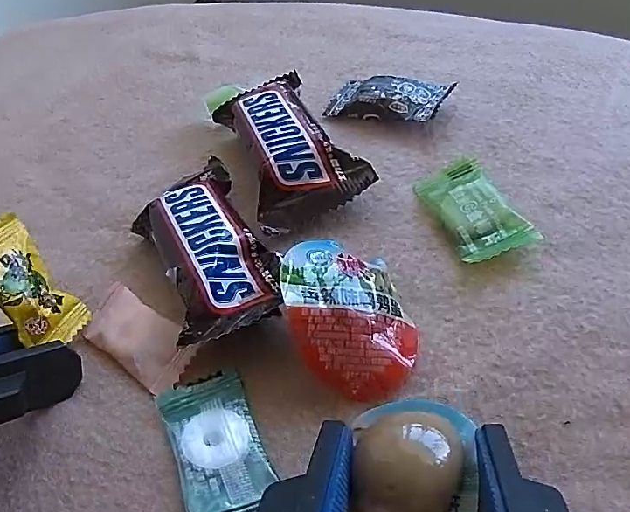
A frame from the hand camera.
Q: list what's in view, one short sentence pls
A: Several wrapped candies and snack packs, including two Snickers bars, lie on a pinkish cloth surface with dark gripper parts at the edge.
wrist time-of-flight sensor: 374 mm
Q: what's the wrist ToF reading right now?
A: 374 mm
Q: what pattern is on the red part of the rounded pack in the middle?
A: brick-like pattern
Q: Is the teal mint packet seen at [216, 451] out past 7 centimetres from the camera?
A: Yep.
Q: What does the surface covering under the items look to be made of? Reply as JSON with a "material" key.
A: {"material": "fabric"}
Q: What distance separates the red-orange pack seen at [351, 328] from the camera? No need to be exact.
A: 13 centimetres.
